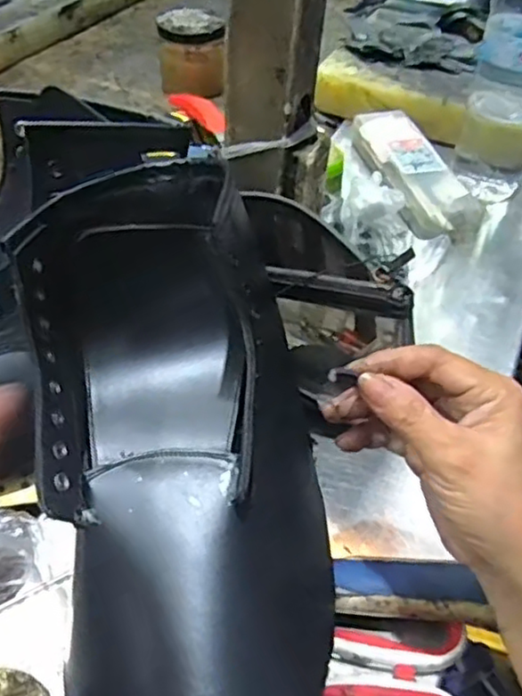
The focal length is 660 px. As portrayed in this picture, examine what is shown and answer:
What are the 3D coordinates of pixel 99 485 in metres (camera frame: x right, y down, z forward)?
(-0.082, 0.070, 0.342)

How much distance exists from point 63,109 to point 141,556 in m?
0.26

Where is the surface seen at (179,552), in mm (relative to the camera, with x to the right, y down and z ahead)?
(-40, 102, 334)

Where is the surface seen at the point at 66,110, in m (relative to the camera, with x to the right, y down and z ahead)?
(-0.116, -0.142, 0.401)

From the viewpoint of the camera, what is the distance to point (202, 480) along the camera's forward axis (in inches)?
13.49

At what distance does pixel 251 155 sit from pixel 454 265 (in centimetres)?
24.0

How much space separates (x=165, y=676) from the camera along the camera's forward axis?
12.39 inches

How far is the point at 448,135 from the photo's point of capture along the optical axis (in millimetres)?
746

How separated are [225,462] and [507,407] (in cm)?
14.4

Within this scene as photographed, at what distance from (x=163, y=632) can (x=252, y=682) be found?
0.164 feet

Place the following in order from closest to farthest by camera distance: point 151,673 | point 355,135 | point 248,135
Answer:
point 151,673, point 248,135, point 355,135

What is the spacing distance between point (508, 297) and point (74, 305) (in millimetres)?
393

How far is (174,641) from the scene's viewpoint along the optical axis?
32.0 cm

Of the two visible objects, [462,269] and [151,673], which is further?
[462,269]

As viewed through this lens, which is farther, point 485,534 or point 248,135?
point 248,135

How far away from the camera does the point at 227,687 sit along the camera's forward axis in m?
0.32

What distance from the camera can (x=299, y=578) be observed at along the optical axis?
36.1 centimetres

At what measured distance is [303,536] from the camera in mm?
371

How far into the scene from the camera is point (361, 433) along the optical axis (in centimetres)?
31.7

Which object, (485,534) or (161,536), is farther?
(161,536)

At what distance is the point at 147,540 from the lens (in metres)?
0.33

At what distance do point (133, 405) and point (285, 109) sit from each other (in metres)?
0.22

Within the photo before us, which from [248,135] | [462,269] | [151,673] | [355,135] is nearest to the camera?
[151,673]
